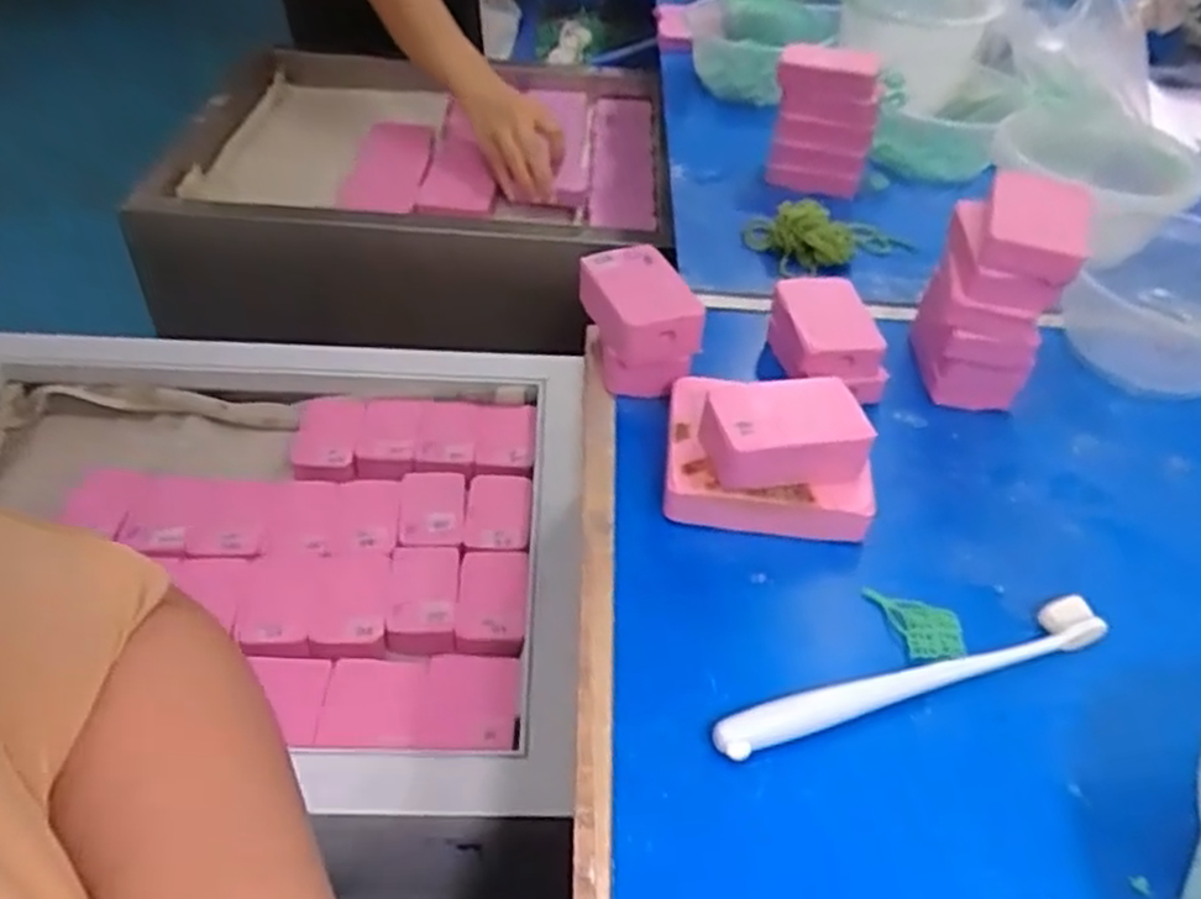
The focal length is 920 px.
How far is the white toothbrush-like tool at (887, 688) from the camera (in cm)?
37.7
